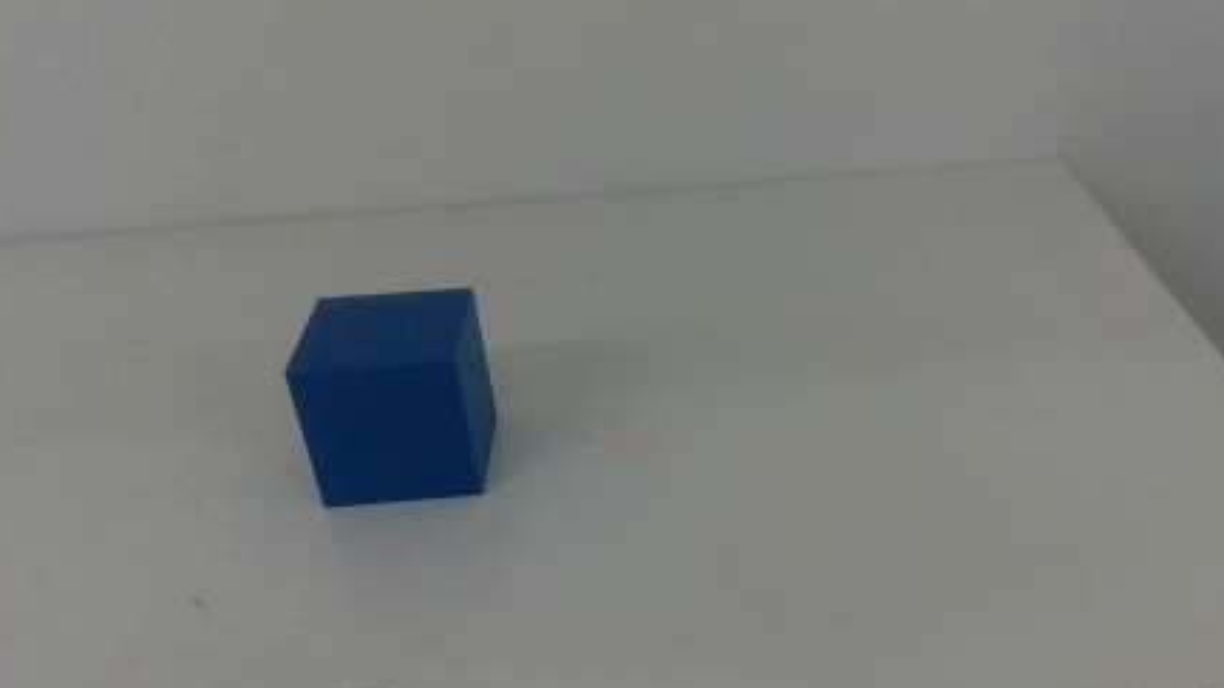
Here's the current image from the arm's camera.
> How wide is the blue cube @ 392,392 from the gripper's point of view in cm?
I'd say 6 centimeters.
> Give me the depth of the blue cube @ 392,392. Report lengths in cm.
About 39 centimeters.
